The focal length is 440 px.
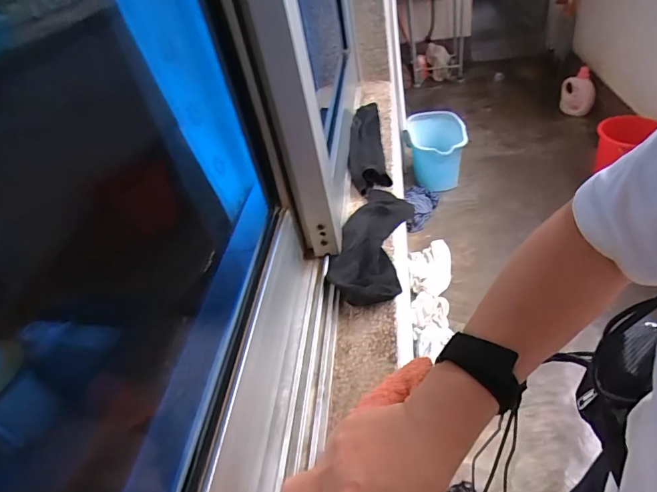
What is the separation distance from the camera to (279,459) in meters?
0.373

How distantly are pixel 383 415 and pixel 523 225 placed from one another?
188.9 cm

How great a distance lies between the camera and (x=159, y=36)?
20.21 inches

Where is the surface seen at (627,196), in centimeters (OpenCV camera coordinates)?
(19.5, -3.2, 26.6)

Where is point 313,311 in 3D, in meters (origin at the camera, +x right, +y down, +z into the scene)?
(-0.015, 0.073, 0.493)

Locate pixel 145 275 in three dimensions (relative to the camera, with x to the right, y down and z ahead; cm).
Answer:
(-89.2, 14.7, 225.5)

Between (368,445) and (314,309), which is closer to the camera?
(368,445)

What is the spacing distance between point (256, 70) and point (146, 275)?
6.652 feet

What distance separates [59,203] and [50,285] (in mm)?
494

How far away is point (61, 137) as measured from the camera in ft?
6.031

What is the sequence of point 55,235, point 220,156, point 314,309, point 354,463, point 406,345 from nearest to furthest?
point 354,463, point 314,309, point 220,156, point 406,345, point 55,235

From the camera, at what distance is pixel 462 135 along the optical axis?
213.5cm

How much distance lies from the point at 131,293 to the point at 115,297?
0.083 meters

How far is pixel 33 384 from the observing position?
2.242ft

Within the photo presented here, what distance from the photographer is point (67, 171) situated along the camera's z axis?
1909 millimetres

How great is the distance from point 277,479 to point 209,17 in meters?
0.394

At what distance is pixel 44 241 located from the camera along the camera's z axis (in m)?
2.071

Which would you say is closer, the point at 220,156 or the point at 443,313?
the point at 220,156

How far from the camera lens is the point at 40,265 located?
214.3cm

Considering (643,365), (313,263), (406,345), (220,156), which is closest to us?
(643,365)

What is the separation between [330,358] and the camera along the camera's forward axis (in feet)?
1.485

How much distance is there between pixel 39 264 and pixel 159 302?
0.539 metres

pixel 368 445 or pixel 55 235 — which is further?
pixel 55 235
